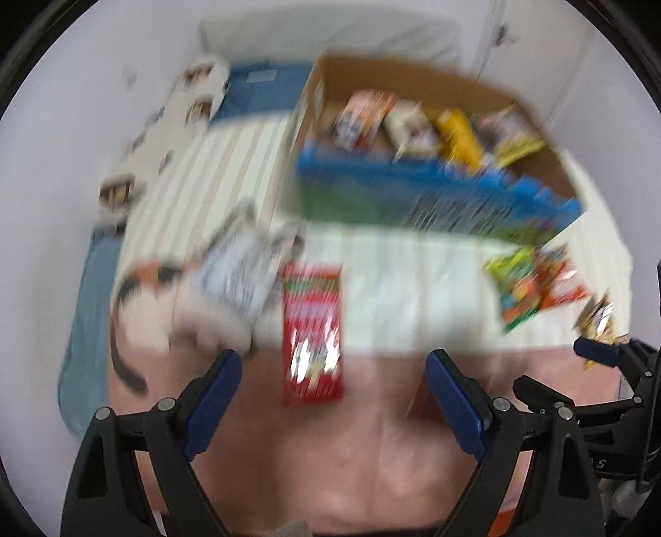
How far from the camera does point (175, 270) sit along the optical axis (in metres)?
0.24

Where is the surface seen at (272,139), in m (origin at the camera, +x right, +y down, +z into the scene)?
(-0.078, -0.188, 0.300)

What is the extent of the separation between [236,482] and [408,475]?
0.17 metres

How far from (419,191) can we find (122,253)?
14.35 inches

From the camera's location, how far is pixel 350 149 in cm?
29.7

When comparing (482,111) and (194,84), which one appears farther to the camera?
(194,84)

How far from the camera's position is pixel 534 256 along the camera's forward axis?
0.796ft

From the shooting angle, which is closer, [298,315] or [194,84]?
[298,315]

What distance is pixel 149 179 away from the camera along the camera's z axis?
23.00 inches

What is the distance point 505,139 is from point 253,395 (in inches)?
17.24

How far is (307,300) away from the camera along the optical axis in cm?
23.6

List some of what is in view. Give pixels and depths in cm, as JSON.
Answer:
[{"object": "cardboard box", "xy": [413, 74], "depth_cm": 26.7}, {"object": "pink blanket", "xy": [331, 455], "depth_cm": 19.8}, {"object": "red snack packet", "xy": [313, 335], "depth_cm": 22.8}]

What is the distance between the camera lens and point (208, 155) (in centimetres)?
29.6

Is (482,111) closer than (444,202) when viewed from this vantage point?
No

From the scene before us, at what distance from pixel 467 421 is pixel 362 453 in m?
0.18

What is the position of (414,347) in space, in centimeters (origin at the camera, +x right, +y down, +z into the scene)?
(8.1, 6.5, 22.8)

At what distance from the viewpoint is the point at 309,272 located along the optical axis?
0.24 m

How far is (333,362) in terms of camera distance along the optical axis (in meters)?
0.22
